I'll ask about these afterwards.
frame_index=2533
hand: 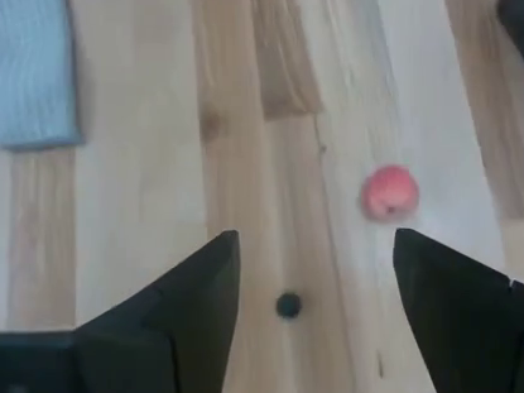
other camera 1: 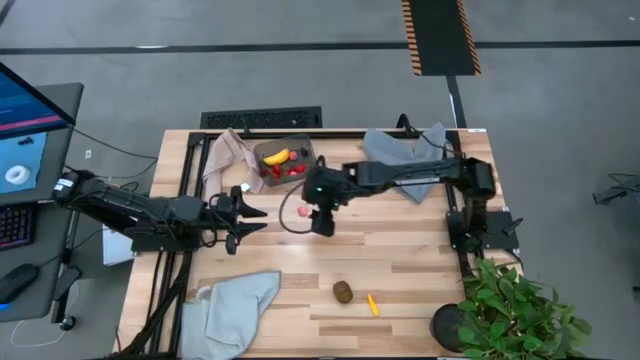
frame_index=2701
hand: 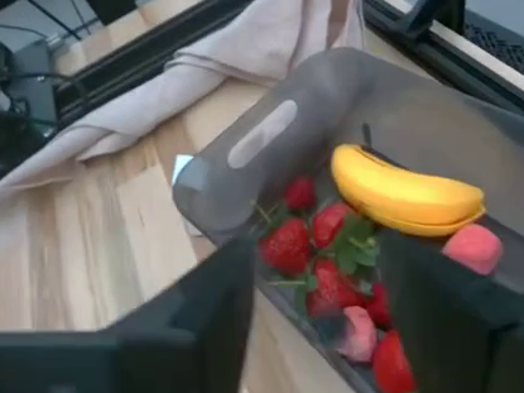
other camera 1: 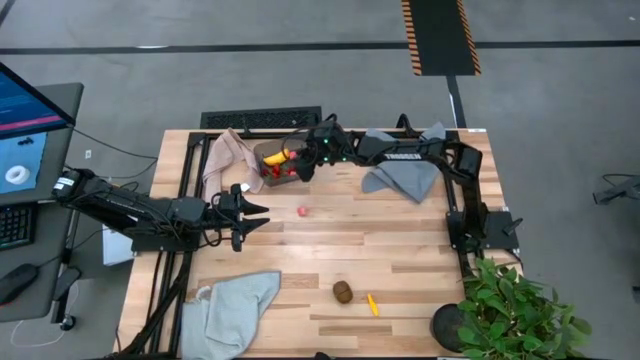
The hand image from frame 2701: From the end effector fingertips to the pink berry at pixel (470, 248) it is 5.7 inches.
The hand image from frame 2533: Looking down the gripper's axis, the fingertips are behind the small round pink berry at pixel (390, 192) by 4.6 inches.
